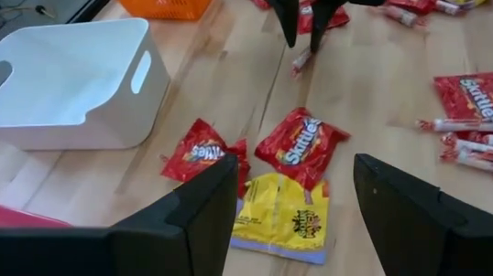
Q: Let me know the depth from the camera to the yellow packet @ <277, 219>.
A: Approximately 25.4 cm.
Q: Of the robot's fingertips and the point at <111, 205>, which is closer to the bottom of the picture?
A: The point at <111, 205>.
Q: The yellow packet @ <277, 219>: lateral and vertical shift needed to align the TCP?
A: Left: 0.5 cm; down: 11.7 cm.
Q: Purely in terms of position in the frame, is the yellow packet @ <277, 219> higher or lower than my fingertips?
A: Lower.
